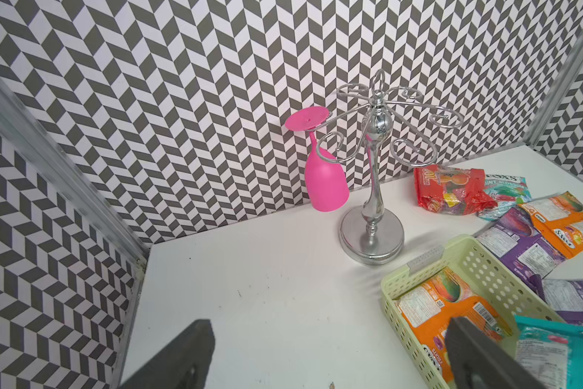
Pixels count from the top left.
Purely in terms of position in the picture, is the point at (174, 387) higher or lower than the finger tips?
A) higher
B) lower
B) lower
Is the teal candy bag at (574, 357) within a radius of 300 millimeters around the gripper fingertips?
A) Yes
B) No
B) No
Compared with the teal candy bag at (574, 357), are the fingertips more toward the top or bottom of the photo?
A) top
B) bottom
A) top
